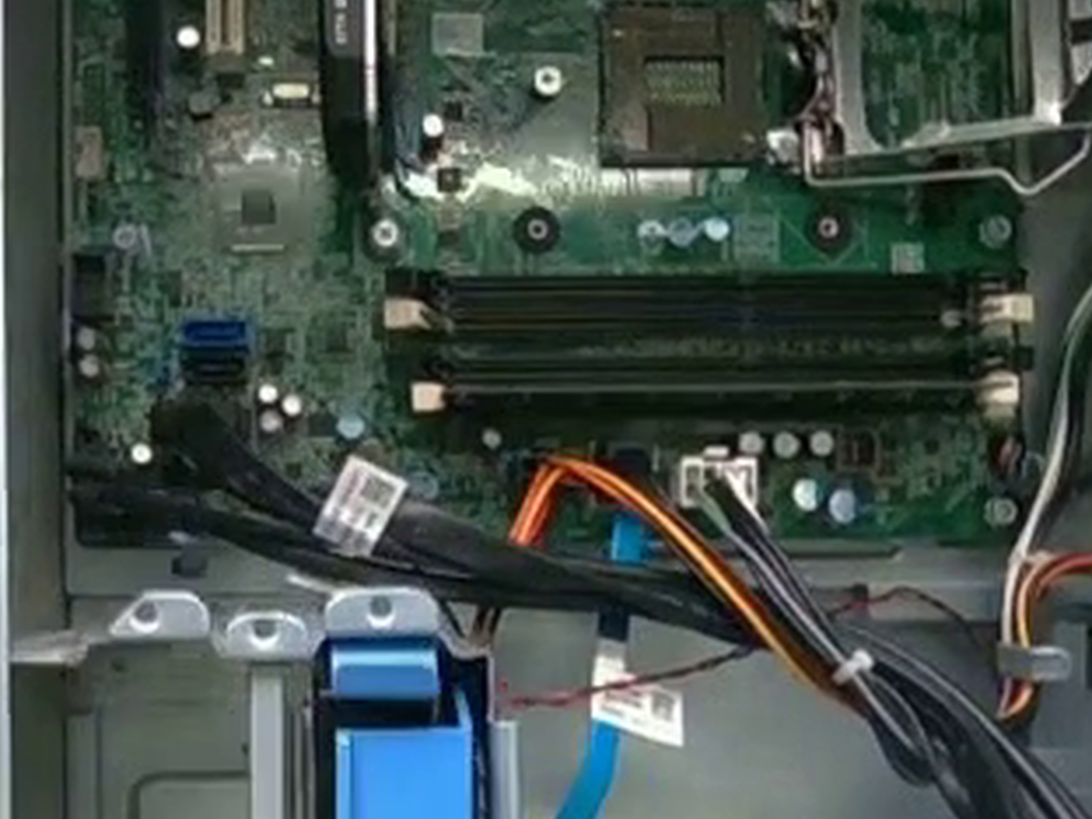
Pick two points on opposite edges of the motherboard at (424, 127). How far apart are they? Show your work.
True size ≈ 23.0 cm
Edge pixels: (71, 127), (1002, 127)
Size in the image = 1002 - 71 = 931 px
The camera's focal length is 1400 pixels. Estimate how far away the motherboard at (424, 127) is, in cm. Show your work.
Distance from the camera = focal length · true size / size in the image = 1400 · 23.0 / 931 = 34.6 cm
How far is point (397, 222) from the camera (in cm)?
35.5
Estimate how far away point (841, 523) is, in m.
0.349
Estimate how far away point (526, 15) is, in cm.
35.6
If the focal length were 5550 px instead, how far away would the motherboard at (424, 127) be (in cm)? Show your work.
Distance from the camera = focal length · true size / size in the image = 5550 · 23.0 / 931 = 137.1 cm
